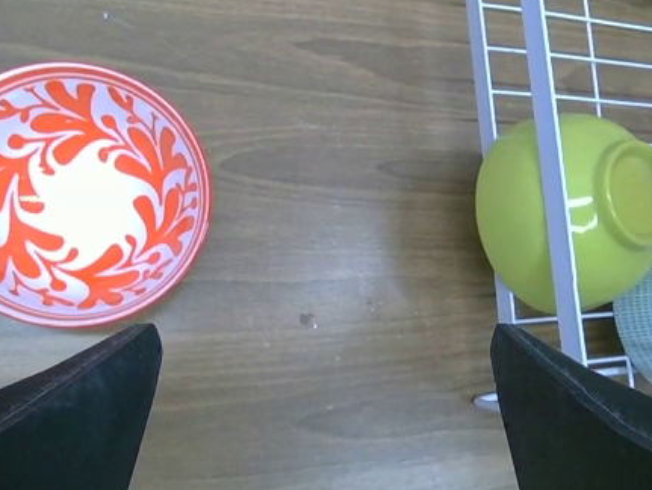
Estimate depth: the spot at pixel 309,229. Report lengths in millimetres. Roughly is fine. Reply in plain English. The spot at pixel 309,229 sits about 343 mm away.
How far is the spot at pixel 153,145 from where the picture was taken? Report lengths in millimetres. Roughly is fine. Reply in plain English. It's roughly 291 mm from the lens.
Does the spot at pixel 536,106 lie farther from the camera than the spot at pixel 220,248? No.
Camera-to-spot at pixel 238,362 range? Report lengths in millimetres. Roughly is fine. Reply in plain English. The camera is 320 mm from the spot at pixel 238,362.
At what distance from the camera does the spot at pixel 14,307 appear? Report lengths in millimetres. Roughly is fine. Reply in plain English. The spot at pixel 14,307 sits about 245 mm away.
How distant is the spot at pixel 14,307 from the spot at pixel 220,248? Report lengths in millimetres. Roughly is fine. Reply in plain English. About 110 mm apart.
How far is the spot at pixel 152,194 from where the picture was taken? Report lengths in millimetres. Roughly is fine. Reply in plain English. Close to 300 mm.
